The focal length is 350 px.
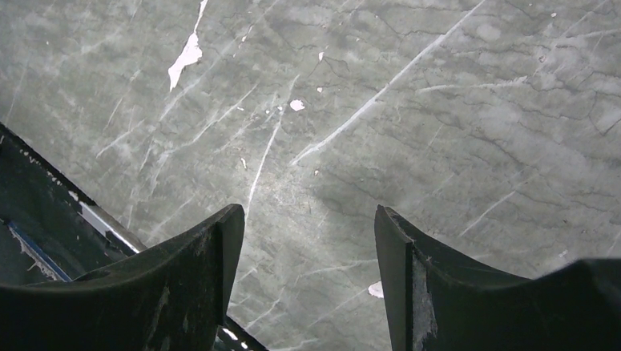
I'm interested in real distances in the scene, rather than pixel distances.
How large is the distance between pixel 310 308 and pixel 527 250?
4.48 inches

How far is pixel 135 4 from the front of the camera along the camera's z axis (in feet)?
0.755

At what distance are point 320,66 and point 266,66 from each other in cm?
3.3

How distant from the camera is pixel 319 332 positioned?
0.194 m

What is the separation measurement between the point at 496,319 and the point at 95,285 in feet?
0.232

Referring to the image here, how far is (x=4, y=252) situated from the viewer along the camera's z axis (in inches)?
11.64

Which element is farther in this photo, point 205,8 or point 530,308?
point 205,8

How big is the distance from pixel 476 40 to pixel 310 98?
0.085 meters

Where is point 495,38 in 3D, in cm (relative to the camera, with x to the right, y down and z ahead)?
(8.3, -6.1, 15.1)

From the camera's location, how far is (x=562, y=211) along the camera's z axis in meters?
0.145

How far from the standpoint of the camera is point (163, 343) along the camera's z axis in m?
0.078

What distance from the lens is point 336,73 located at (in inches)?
7.10

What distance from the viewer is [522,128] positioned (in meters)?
0.149

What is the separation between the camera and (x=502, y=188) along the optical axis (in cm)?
15.4

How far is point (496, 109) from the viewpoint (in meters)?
0.153

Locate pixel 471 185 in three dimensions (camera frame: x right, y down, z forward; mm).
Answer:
(75, 5, 159)

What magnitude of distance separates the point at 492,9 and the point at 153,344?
0.577 ft

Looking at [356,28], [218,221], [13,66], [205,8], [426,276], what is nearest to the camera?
[426,276]

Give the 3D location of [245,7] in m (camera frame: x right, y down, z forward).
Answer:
(-0.037, -0.096, 0.198)

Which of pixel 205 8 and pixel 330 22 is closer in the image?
pixel 330 22

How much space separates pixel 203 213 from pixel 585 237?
20.0cm

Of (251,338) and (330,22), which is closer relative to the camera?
(330,22)

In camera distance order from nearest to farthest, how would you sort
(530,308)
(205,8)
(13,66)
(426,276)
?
(530,308) < (426,276) < (205,8) < (13,66)
